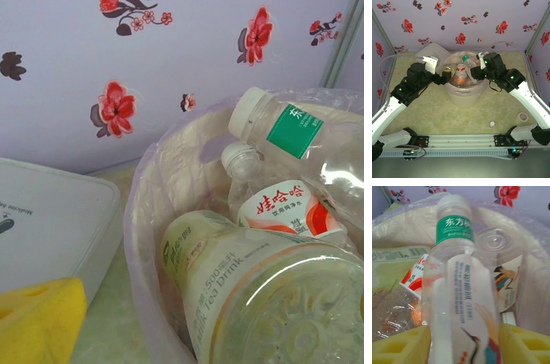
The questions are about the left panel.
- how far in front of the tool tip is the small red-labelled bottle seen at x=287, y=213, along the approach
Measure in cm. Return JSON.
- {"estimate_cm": 9.2}
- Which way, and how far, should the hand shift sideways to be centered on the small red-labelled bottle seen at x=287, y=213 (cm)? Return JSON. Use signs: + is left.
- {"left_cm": -4.2}
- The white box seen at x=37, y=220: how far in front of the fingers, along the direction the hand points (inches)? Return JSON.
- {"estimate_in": 9.9}
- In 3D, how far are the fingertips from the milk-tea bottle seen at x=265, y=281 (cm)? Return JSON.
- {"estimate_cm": 2.2}
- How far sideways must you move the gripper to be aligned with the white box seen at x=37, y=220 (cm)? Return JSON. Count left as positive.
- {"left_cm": 25.2}
